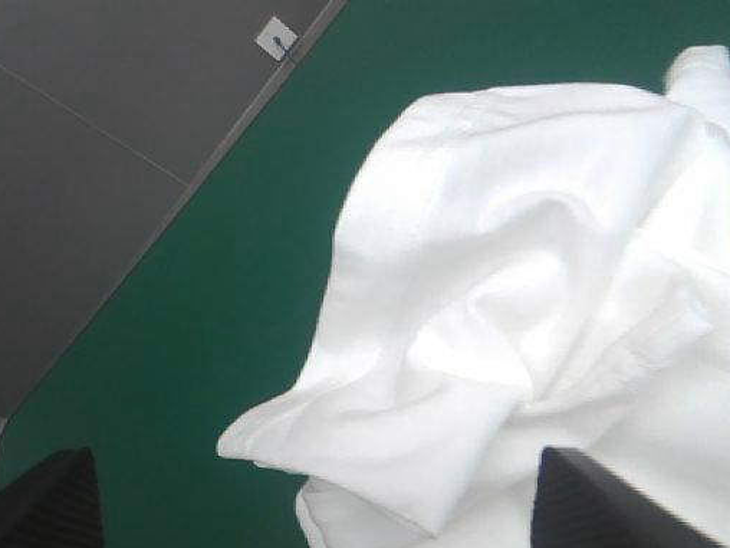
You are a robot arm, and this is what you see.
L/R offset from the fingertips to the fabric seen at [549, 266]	Right 7.4cm
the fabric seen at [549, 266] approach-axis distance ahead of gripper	10.8cm
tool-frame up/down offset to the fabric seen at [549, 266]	Up 0.8cm
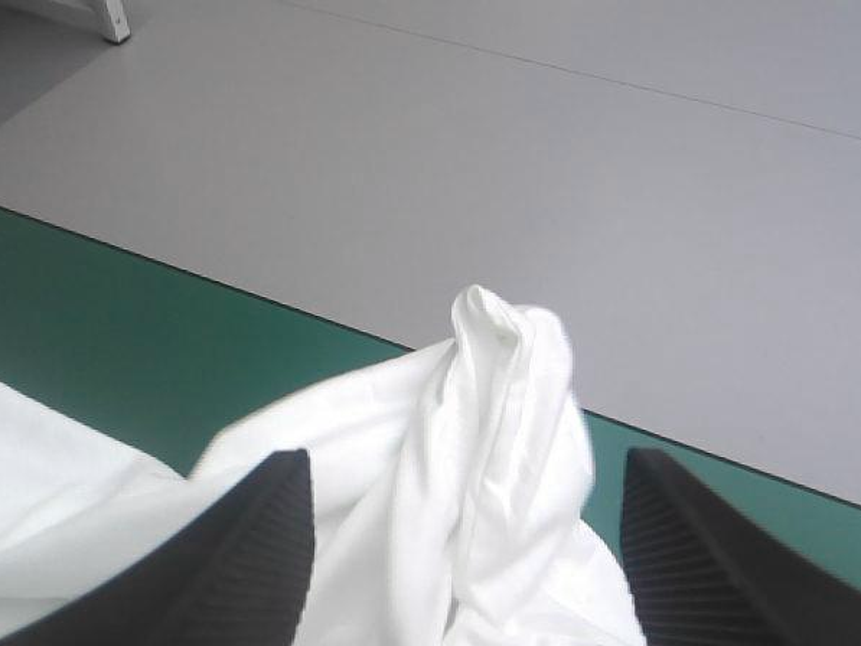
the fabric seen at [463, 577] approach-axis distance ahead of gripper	10.0cm
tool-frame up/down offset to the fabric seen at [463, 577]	Down 10.4cm
